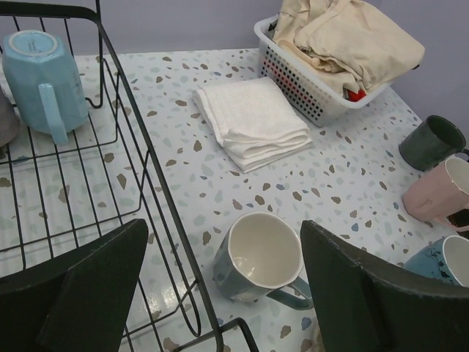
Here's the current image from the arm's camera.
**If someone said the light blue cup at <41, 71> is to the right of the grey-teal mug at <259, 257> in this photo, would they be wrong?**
yes

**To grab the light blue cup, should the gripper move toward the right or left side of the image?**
left

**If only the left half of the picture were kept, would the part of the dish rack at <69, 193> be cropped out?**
no

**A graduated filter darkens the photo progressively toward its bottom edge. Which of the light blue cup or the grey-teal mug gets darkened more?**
the grey-teal mug

